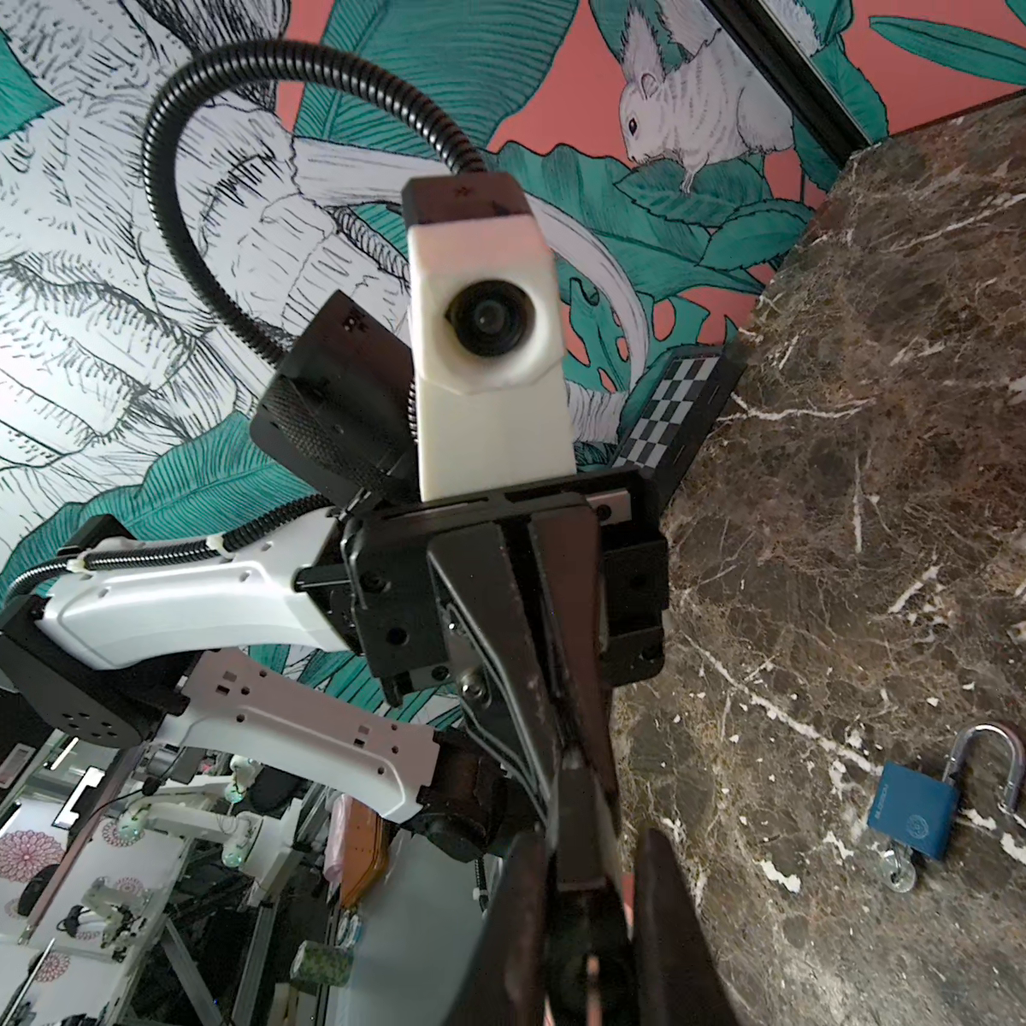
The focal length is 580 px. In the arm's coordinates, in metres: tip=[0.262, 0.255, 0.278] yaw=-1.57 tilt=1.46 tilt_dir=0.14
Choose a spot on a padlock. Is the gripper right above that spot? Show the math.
Padlock: at (911, 810)
Spot straight below the gripper: right of the image
Gap right in the image ≈ -0.034 m
Gap up in the image ≈ 0.110 m
Image right, in the arm's axes = (cos(yaw), sin(yaw)) = (cos(-1.57), sin(-1.57)) = (0.001, -1.000)
Image up, in the arm's axes = (-sin(yaw), cos(yaw)) = (1.000, 0.001)
Move = gap right × image right + gap up × image up = -0.034 × (0.001, -1.000) + 0.110 × (1.000, 0.001) = (0.110, 0.034) m
New position = tip + move = (0.262, 0.255) + (0.110, 0.034) = (0.372, 0.289) m
Distance to move = √(0.110² + 0.034²) = 0.115 m
Lined up (within 0.02 m)? 0.115 ≥ 0.02, so no
